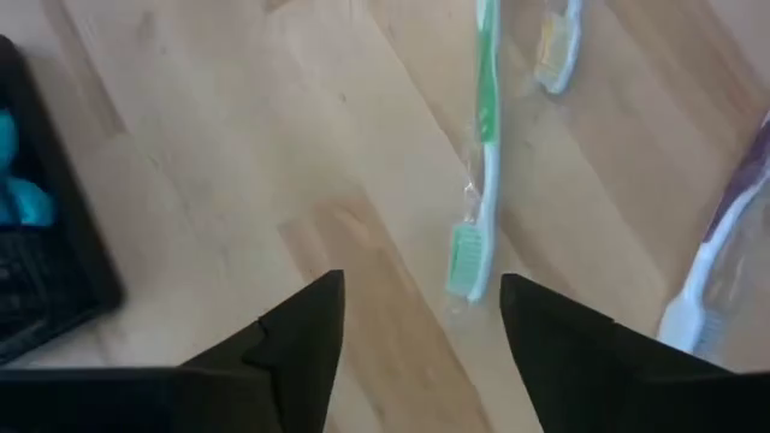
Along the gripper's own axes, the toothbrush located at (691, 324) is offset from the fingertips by 0.138 m right, 0.057 m down and 0.064 m forward.
